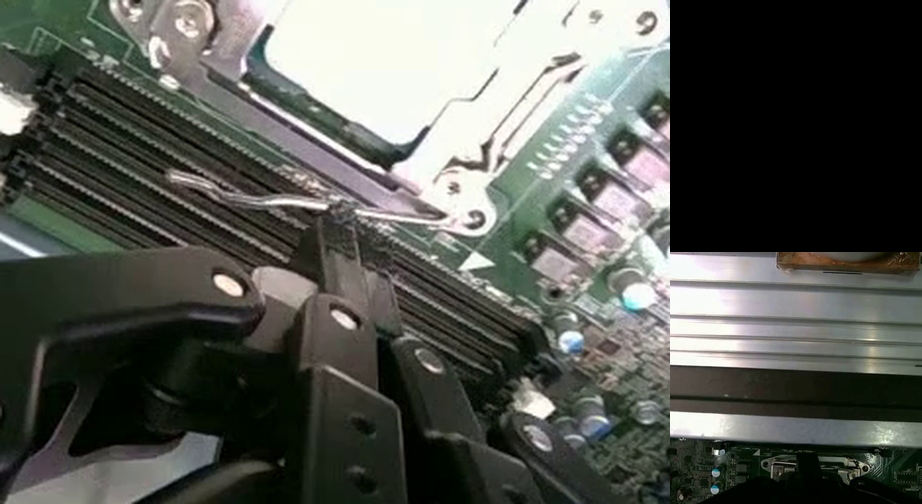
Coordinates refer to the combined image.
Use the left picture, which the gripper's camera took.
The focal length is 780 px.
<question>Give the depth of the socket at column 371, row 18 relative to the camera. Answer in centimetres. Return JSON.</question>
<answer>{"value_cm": 16.3}</answer>
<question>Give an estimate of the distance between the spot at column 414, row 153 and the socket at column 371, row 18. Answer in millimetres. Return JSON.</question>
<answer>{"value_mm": 32}</answer>
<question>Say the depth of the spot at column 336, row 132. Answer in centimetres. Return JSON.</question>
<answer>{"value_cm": 17.9}</answer>
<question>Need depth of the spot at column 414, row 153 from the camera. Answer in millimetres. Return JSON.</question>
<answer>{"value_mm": 179}</answer>
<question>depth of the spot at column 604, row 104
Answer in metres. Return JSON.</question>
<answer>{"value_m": 0.182}</answer>
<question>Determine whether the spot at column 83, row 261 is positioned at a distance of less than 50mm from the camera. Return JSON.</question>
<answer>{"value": false}</answer>
